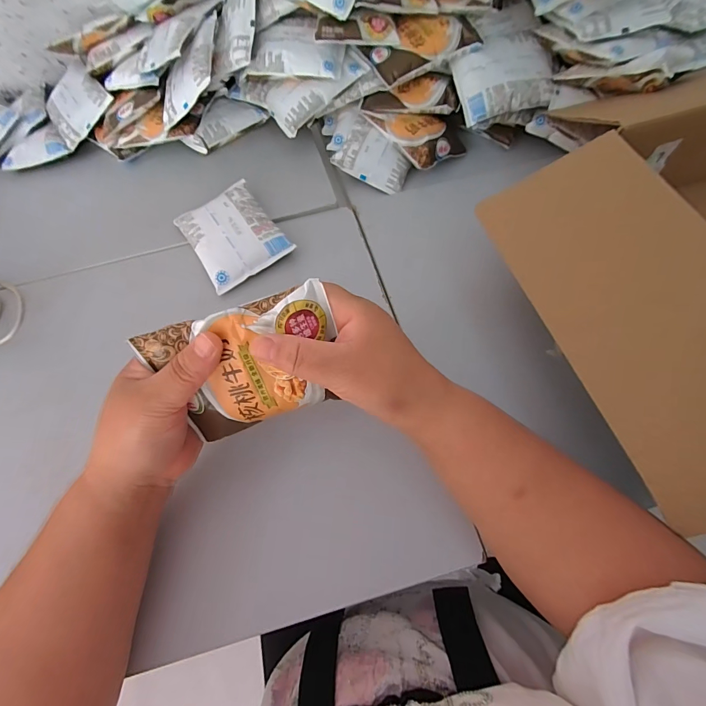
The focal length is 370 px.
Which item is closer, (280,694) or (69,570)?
(69,570)

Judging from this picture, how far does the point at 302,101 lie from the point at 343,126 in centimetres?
5.9

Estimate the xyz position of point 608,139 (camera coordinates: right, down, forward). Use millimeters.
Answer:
(222, -186, 318)

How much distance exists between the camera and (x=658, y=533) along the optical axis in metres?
0.228

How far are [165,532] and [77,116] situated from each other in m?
0.568

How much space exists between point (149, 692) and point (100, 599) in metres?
0.973

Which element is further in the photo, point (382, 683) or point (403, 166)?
point (403, 166)

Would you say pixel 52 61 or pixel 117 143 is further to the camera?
pixel 52 61

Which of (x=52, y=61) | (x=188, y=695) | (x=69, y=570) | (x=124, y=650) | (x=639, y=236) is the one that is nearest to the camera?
(x=69, y=570)

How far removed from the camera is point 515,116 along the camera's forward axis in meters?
0.465

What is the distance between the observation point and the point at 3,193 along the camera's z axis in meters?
0.521

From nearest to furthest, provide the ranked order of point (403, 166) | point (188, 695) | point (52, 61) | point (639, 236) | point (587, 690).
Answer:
point (587, 690) → point (639, 236) → point (403, 166) → point (52, 61) → point (188, 695)

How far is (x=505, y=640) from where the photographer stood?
11.64 inches

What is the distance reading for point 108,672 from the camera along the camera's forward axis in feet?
0.776

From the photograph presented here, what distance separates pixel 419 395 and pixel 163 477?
0.610 feet

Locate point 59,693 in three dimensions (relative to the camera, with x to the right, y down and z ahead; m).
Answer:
(-0.171, 0.198, 0.212)

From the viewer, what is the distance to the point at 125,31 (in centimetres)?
49.5

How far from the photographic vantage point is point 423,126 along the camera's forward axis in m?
0.454

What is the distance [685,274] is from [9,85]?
3.031 feet

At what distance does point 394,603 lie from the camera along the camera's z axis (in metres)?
0.357

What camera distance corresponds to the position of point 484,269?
35.0 cm

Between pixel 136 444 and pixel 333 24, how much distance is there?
48.3 cm

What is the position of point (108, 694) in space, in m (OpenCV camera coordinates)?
(-0.161, 0.225, 0.240)
